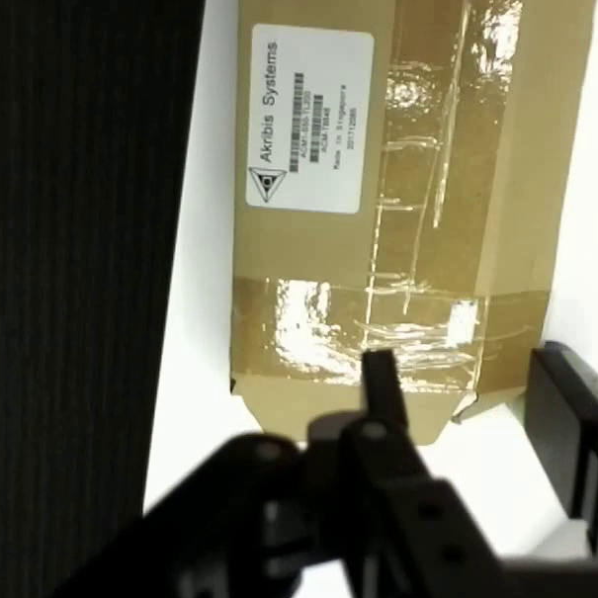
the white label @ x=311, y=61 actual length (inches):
3
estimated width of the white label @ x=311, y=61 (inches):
2
